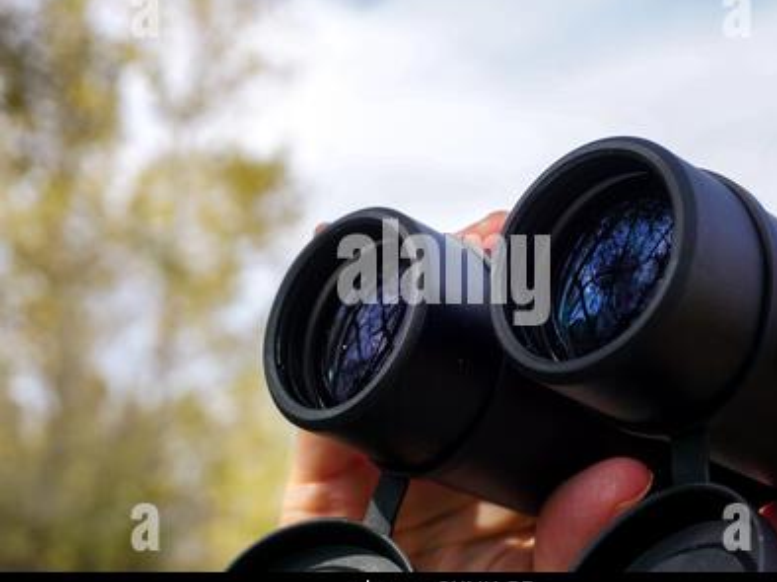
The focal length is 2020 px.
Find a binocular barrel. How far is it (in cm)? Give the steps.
Pixel: (423, 367)
Endpoints: (288, 273), (659, 462)
Apparent size = sqrt((659 - 288)**2 + (462 - 273)**2) = 416 px
Real size ~ 9.5 cm
Distance from the camera = focal length * real size / apparent size = 2020 * 9.5 / 416 = 46.1 cm
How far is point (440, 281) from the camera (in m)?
0.44
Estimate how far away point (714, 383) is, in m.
0.41
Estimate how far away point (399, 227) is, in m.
0.45
